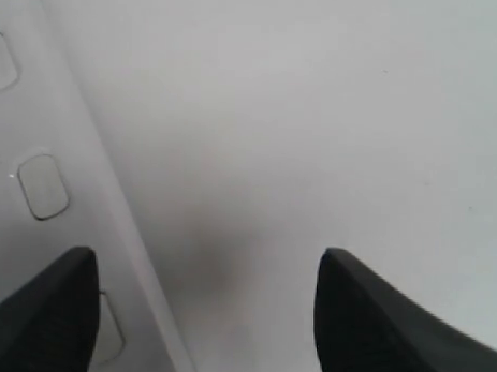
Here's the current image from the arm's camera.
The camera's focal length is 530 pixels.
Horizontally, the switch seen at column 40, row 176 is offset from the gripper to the left.
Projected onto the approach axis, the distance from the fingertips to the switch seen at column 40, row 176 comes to 0.043 m.
